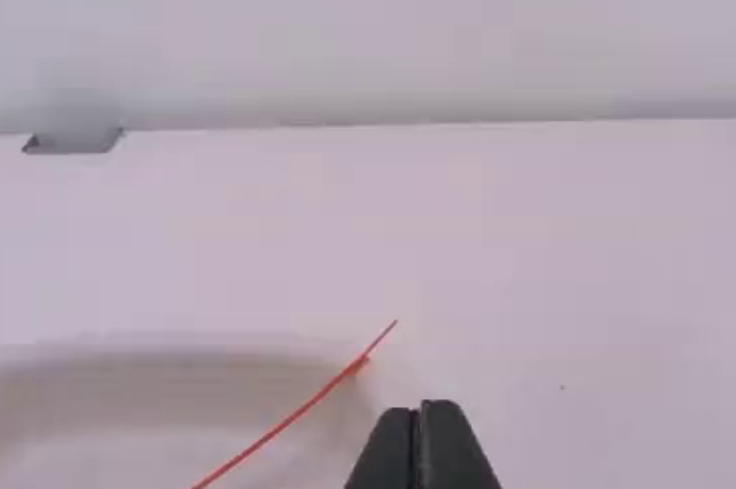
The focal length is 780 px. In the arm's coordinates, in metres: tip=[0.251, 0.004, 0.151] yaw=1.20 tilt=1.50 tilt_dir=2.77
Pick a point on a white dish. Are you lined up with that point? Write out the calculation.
White dish: at (18, 444)
Where the gripper would land if it went straight down: below the picture
Error right in the picture ≈ -0.174 m
Error up in the picture ≈ 0.157 m
Picture right, in the arm's axes = (cos(yaw), sin(yaw)) = (cos(1.20), sin(1.20)) = (0.362, 0.932)
Picture up, in the arm's axes = (-sin(yaw), cos(yaw)) = (-0.932, 0.362)
Move = error right × picture right + error up × picture up = -0.174 × (0.362, 0.932) + 0.157 × (-0.932, 0.362) = (-0.209, -0.105) m
Target = tip + move = (0.251, 0.004) + (-0.209, -0.105) = (0.042, -0.101) m
Distance to move = √((-0.209)² + (-0.105)²) = 0.234 m
Lined up (within 0.02 m)? 0.234 ≥ 0.02, so no
